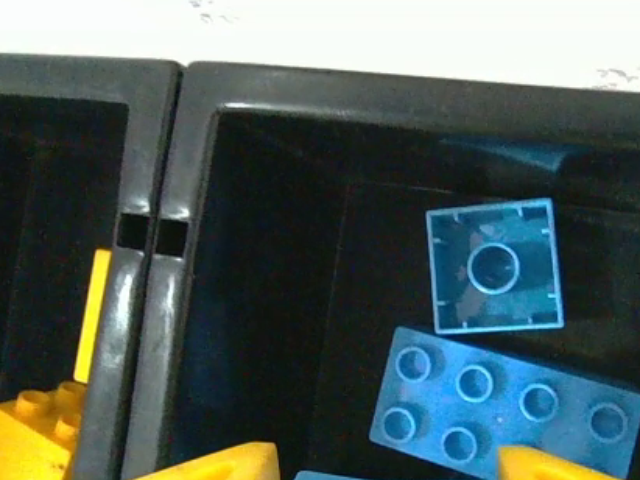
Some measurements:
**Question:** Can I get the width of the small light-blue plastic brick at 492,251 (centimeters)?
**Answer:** Around 3.2 centimeters across.

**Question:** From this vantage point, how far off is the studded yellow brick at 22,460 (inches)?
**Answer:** 7.0 inches, roughly.

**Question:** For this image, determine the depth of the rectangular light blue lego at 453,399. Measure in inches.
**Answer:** Around 6.1 inches.

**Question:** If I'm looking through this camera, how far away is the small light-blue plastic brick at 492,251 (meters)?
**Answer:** It's about 0.155 meters away.

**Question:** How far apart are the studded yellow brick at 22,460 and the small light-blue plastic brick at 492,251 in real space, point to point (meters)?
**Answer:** Just about 0.148 meters.

